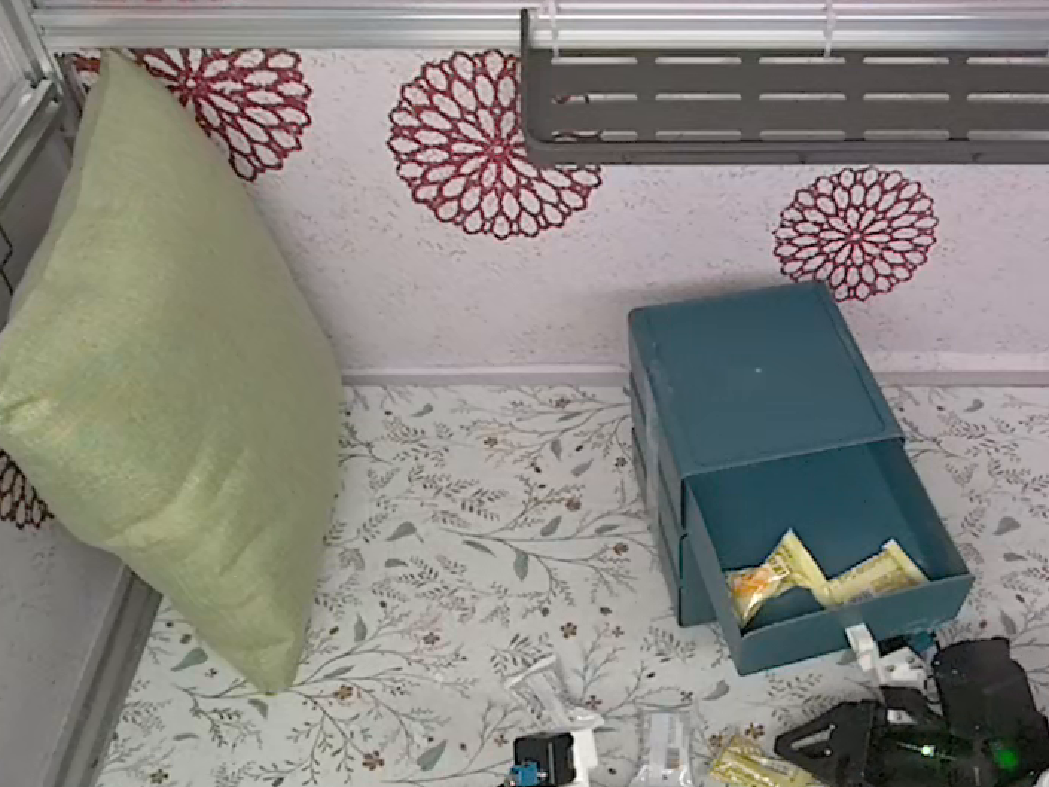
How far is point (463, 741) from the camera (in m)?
0.963
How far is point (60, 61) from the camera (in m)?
0.963
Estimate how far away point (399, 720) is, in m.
0.977
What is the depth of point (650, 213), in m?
1.126
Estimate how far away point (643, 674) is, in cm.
101.0
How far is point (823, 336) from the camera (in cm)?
97.0
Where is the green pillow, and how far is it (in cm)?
(201, 445), 86.5 cm
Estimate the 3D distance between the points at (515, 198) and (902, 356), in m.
0.478
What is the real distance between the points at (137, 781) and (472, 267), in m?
0.589
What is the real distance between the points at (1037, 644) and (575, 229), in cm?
61.4
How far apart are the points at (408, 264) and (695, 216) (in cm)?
30.5
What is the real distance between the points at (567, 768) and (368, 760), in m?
0.327
